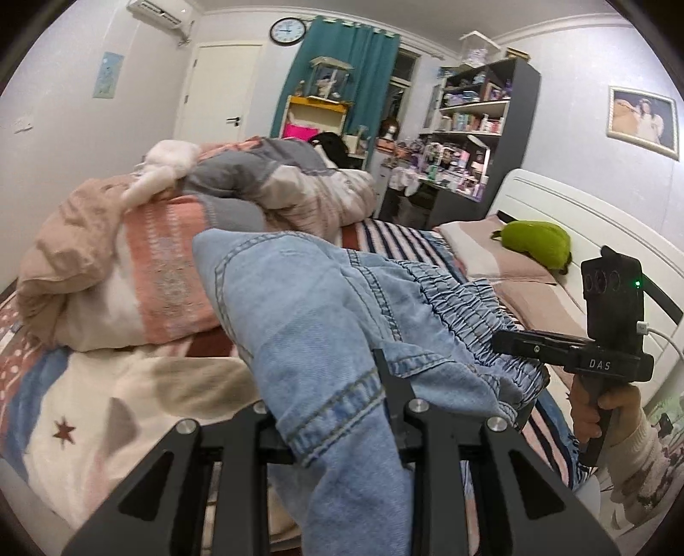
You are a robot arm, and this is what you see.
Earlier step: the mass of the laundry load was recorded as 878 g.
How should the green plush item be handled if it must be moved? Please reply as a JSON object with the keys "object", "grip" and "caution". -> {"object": "green plush item", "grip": "close gently around its soft body", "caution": "avoid pulling on its seams"}
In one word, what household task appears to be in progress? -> Tidying
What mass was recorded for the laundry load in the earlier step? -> The recorded mass of the laundry load was 878 g.
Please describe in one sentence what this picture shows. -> A gripper is at work over a bed in a furnished bedroom, with a light blue denim item in front of it, rumpled bedding on the left, and a hand holding a second black device on the right.
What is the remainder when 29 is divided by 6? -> The remainder is 5.
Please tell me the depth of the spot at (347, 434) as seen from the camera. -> Around 0.064 metres
